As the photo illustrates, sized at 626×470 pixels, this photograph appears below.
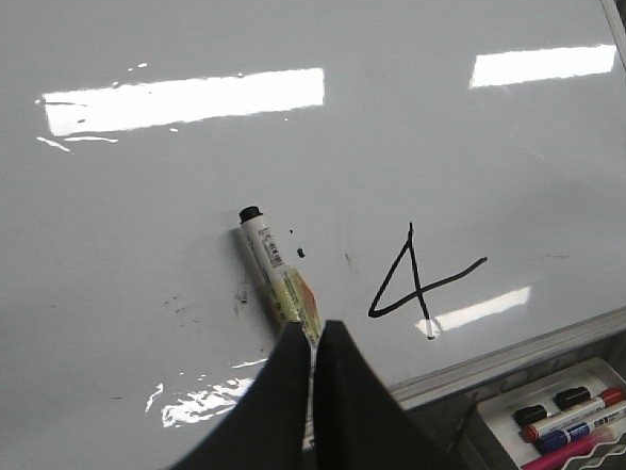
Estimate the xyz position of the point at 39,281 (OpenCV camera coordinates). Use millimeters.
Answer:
(-154, 26, 302)

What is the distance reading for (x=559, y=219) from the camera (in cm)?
47.1

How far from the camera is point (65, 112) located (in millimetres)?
323

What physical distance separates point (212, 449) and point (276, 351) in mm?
30

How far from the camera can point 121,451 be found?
0.303 meters

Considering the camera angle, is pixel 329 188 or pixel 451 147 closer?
pixel 329 188

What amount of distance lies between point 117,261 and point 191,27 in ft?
0.561

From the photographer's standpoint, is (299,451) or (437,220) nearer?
(299,451)

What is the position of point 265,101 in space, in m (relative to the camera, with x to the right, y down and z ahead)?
(-0.034, -0.097, 0.378)

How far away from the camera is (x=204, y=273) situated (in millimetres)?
339

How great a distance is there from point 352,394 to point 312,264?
28.6cm

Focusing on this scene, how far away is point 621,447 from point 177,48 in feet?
1.973

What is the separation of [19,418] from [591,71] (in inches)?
22.04

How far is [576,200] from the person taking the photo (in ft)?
1.588

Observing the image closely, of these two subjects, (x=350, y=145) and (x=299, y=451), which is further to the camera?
(x=350, y=145)

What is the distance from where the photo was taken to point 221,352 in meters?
0.335

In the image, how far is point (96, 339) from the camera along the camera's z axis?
30.8 centimetres

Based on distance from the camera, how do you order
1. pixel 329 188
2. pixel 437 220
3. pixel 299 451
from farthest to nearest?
1. pixel 437 220
2. pixel 329 188
3. pixel 299 451

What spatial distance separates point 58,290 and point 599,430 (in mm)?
555

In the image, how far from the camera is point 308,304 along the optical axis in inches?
13.54

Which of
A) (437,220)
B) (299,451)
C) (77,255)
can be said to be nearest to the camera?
(299,451)

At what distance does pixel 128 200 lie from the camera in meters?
0.328

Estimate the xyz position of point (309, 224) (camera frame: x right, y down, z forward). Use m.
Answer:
(-0.003, -0.008, 0.375)
